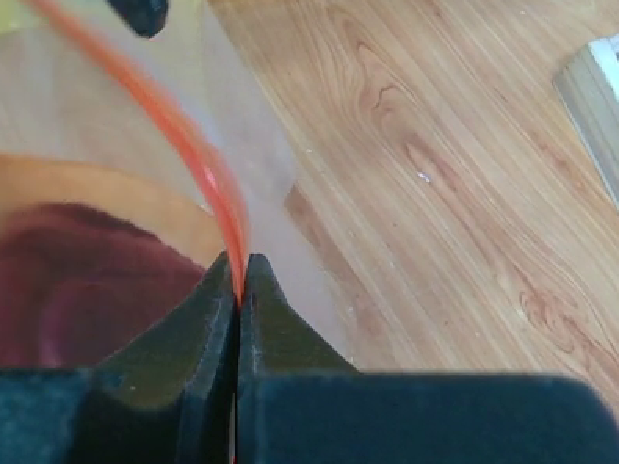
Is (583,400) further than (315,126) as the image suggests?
No

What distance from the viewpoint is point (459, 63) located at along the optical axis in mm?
450

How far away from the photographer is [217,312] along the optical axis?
0.104 m

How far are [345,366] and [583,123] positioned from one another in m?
0.407

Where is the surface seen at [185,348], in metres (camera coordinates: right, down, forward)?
(-0.018, 0.017, 0.088)

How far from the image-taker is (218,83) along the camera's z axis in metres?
0.418

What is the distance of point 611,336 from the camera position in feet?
1.333

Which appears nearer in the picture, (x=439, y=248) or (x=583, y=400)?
(x=583, y=400)

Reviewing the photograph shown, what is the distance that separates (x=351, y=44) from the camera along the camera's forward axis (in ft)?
1.462

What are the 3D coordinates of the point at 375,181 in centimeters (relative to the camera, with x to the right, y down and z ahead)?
(4.4, -3.5, 41.9)

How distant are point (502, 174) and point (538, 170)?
1.05 inches

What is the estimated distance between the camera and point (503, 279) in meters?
0.409

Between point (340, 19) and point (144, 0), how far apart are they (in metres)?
0.363

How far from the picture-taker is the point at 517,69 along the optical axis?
0.453m

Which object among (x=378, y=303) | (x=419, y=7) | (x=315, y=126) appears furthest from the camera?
(x=419, y=7)

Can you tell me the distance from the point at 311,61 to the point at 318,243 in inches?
5.37

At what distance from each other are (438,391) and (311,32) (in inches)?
17.33

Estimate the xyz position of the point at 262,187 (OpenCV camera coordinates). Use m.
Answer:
(-0.031, -0.030, 0.402)

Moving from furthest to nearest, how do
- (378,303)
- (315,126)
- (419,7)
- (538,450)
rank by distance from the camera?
1. (419,7)
2. (315,126)
3. (378,303)
4. (538,450)

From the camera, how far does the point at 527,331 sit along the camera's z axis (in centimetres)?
40.2

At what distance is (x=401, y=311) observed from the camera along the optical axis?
39.7 cm

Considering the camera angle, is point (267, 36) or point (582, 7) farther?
point (582, 7)

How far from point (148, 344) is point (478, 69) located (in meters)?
0.413
